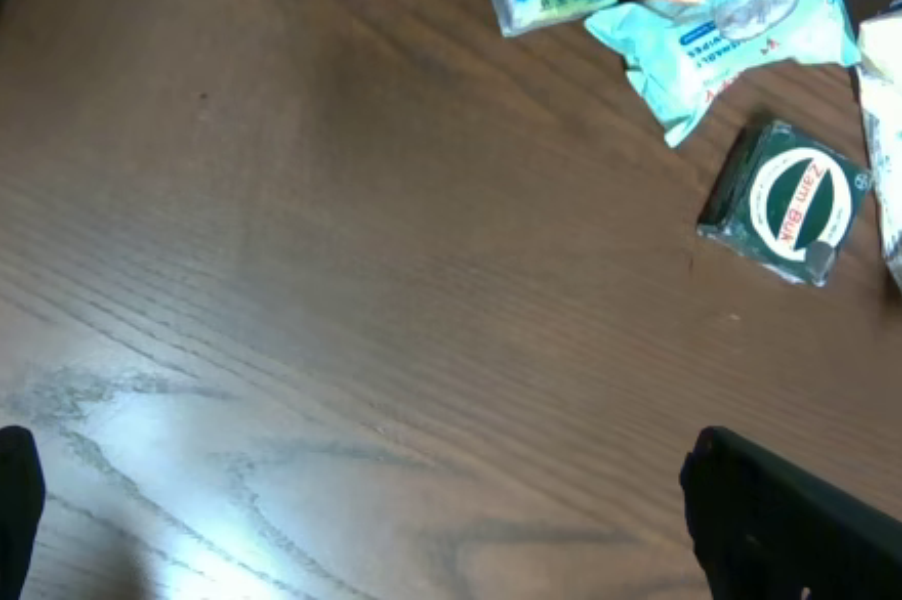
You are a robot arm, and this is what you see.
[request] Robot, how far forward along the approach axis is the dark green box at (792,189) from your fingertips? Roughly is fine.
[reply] ~9 inches
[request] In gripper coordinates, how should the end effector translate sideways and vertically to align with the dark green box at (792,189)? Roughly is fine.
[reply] 8 inches to the right / 2 inches down
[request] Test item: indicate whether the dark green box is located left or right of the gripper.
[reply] Right
